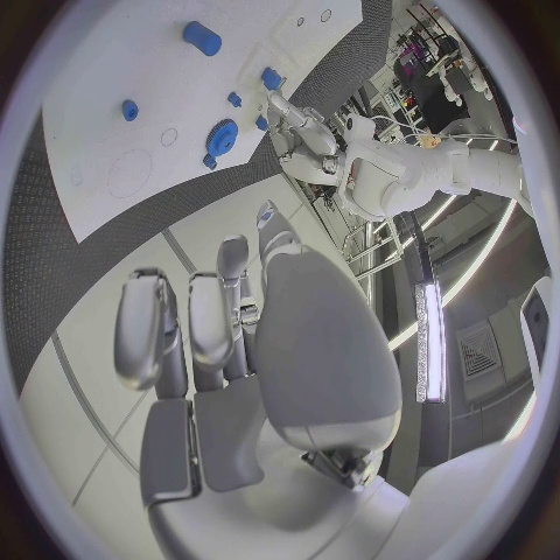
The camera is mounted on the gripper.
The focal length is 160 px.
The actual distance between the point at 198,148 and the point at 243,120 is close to 94 millimetres.
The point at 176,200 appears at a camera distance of 277 millimetres.
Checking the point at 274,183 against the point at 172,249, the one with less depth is the point at 172,249.
